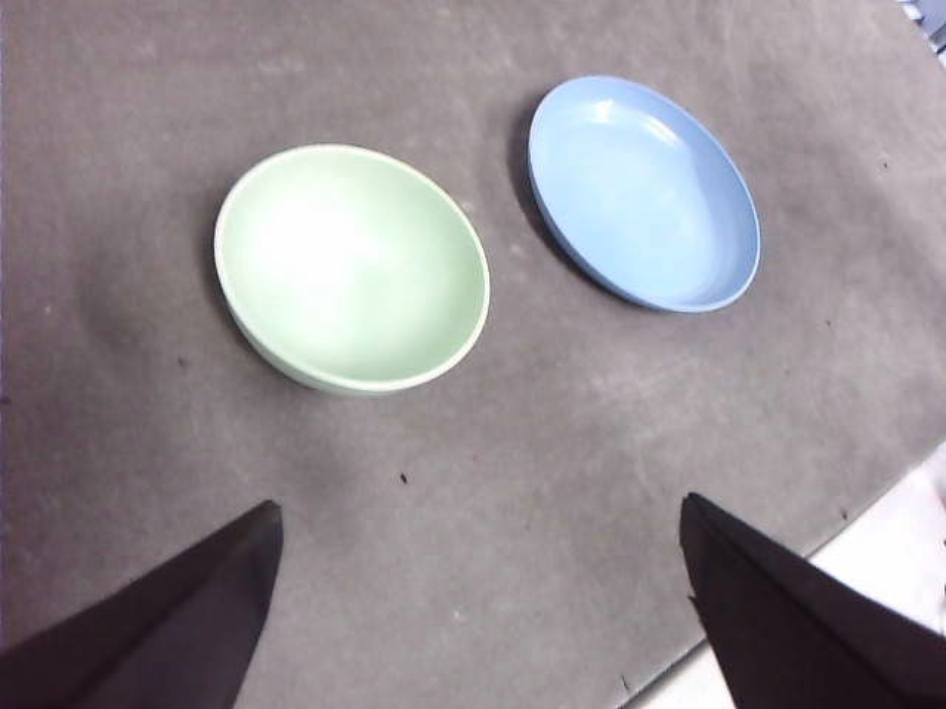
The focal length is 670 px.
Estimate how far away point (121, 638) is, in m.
0.078
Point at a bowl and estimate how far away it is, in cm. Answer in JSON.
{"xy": [351, 269], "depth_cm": 38.1}
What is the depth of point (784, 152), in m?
0.636
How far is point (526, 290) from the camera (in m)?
0.441
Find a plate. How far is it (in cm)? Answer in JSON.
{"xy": [645, 194], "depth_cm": 52.2}
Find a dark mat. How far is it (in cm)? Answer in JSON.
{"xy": [487, 486], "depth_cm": 37.2}
